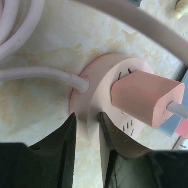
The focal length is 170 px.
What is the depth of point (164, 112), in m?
0.125
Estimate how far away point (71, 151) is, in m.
0.103
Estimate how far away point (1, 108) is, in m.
0.122
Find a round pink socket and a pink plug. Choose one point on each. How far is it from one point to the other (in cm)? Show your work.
Round pink socket: at (95, 97), depth: about 13.8 cm
Pink plug: at (146, 96), depth: about 12.0 cm
Difference across the image: about 3.5 cm
Depth difference = 13.8 - 12.0 = 1.8 cm
Straight-line distance = sqrt(difference across the image^2 + depth difference^2) = sqrt(3.5^2 + 1.8^2) = 3.9 cm
